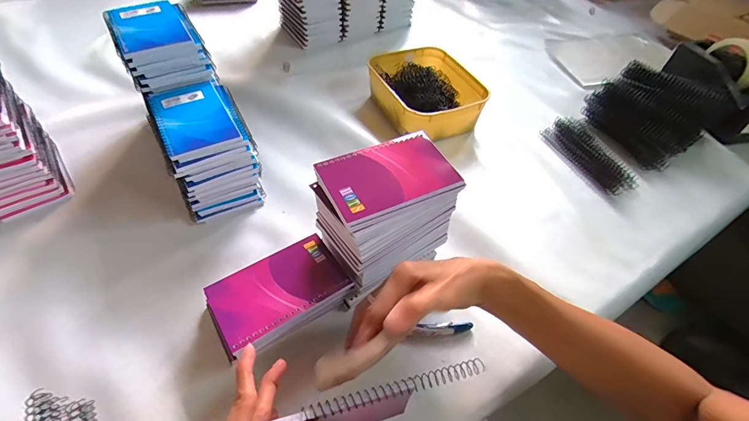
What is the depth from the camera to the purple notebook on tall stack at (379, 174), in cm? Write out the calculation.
Opposite edges: (328, 196), (445, 158)
Real size across the line of sight ≈ 12.3 cm
Apparent size = √((445 - 328)² + (196 - 158)²) = 123 px
Focal length ≈ 370 px
Distance = focal length · real size / apparent size = 370 · 12.3 / 123 = 37.0 cm
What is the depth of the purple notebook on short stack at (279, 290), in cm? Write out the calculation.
Opposite edges: (215, 327), (340, 265)
Real size across the line of sight ≈ 14.3 cm
Apparent size = √((340 - 215)² + (327 - 265)²) = 140 px
Distance = focal length · real size / apparent size = 370 · 14.3 / 140 = 37.8 cm
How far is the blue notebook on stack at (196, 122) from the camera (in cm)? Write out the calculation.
Opposite edges: (150, 116), (227, 93)
Real size across the line of sight ≈ 9.8 cm
Apparent size = √((227 - 150)² + (116 - 93)²) = 80 px
Distance = focal length · real size / apparent size = 370 · 9.8 / 80 = 45.3 cm
